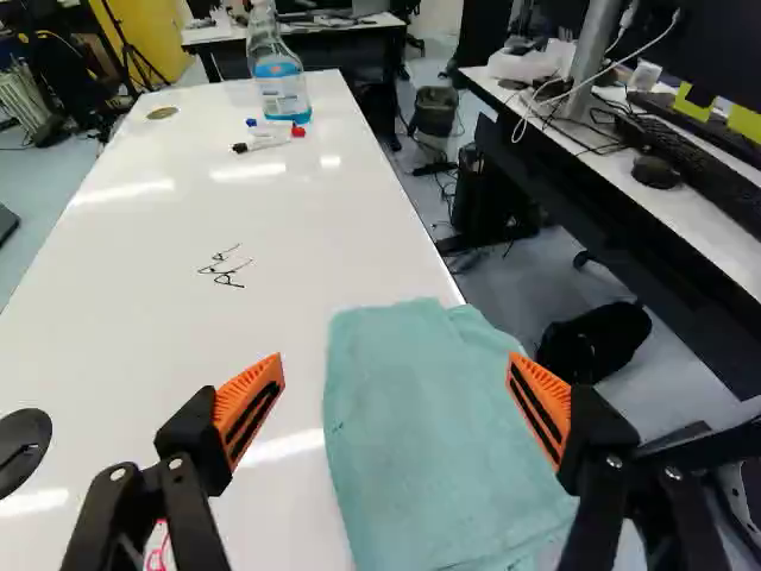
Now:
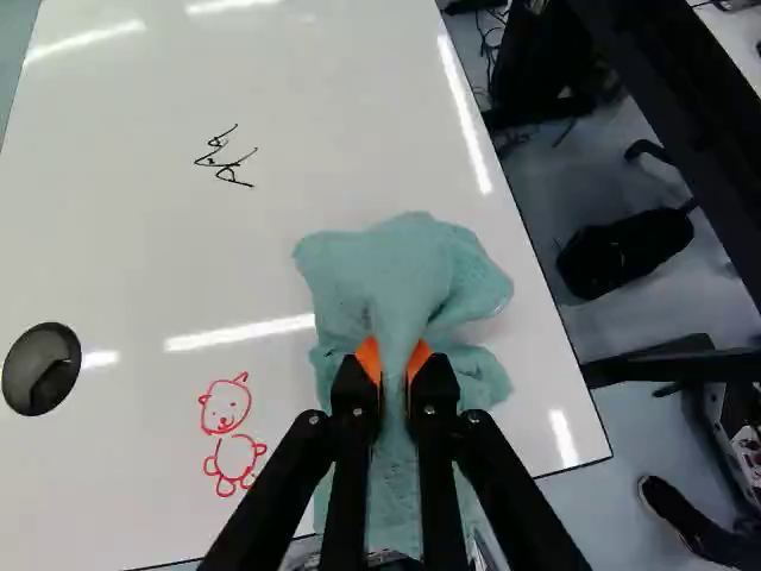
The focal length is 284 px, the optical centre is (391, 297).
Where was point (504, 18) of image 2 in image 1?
[455, 176]
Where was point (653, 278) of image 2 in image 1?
[633, 368]
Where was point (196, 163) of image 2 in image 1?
[199, 272]
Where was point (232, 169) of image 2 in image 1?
[228, 275]
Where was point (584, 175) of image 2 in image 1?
[542, 281]
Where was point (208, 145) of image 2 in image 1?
[212, 259]
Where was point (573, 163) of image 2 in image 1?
[531, 272]
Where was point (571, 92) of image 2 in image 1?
[516, 221]
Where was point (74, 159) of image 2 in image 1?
[94, 271]
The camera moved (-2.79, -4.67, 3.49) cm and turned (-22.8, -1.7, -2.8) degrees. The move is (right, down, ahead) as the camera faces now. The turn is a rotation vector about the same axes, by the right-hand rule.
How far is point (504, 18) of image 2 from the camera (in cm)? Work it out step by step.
In image 1: (455, 176)
Lens distortion: too large to triangulate
Estimated depth ≈ 148.0 cm
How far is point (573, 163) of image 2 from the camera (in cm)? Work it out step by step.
In image 1: (531, 272)
Lens distortion: small
Without the rotation = (531, 272) rotated by (22.8, 1.7, 2.8) degrees = (564, 154)
Shift in x = 564 − 573 = -9 px, too small to triangulate
Estimated depth ≈ 125.7 cm
